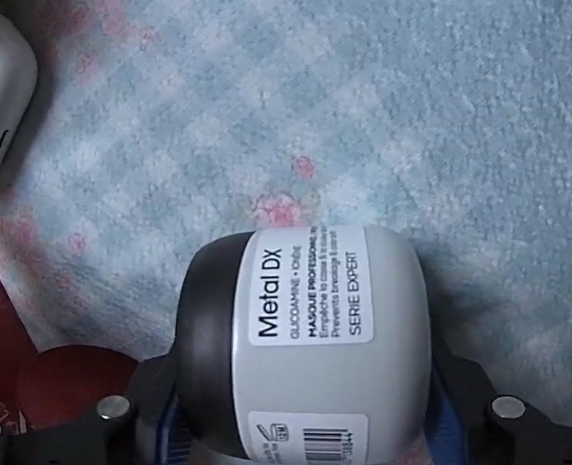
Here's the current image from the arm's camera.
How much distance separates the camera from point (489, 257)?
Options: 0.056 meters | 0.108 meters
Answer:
0.108 meters
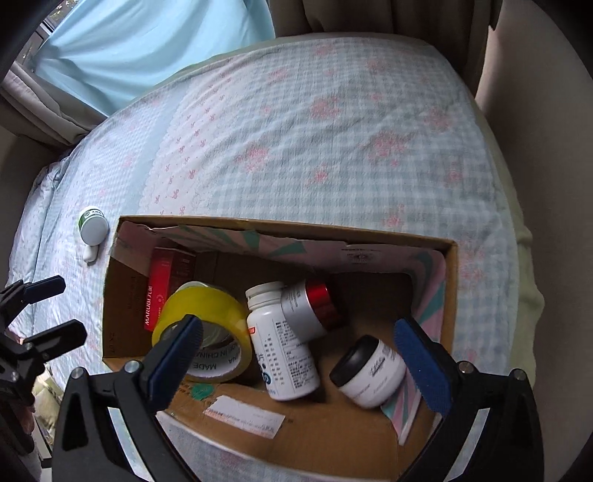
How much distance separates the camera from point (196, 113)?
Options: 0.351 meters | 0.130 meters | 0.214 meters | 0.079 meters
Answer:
0.351 meters
